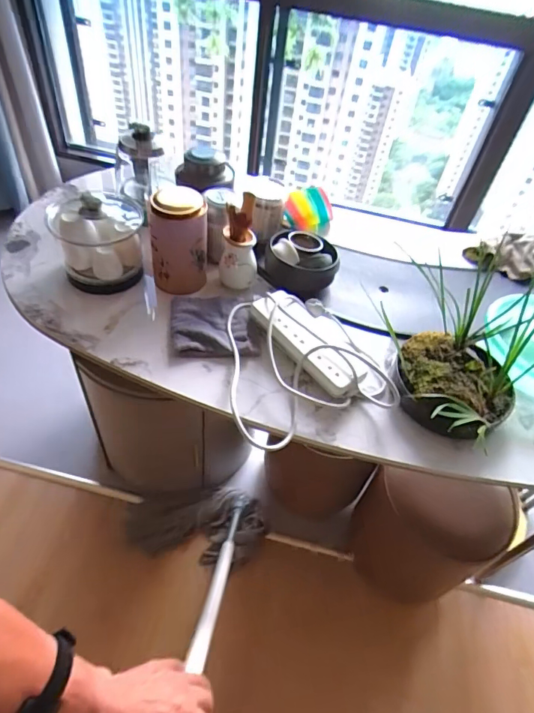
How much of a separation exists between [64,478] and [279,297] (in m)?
0.92

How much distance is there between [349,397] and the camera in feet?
2.33

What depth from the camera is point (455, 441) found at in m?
0.69

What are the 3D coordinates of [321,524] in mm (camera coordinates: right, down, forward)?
(162, 502, 1330)

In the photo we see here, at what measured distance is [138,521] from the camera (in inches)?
48.93

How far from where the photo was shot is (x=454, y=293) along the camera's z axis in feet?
3.36

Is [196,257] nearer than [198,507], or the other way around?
[196,257]

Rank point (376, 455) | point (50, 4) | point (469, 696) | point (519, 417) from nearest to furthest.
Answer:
point (376, 455), point (519, 417), point (469, 696), point (50, 4)

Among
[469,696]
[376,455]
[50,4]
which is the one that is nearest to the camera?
[376,455]

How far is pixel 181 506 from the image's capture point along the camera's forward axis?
1261mm

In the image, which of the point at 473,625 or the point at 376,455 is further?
the point at 473,625

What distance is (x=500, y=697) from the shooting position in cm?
109.3

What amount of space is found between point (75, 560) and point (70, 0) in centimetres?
170.0

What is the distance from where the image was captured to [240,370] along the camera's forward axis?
0.73 meters

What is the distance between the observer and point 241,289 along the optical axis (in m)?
0.87

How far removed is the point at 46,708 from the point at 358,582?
99.9cm

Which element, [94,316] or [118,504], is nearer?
[94,316]

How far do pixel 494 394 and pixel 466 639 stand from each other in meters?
0.84

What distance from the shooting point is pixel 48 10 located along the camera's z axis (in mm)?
1368

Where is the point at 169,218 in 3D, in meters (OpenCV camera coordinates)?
(-0.162, -0.228, 0.736)

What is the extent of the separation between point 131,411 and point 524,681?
47.62 inches

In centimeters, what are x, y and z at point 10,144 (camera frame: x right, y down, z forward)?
(-99.8, -82.3, 173.2)

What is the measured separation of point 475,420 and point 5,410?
5.014 feet
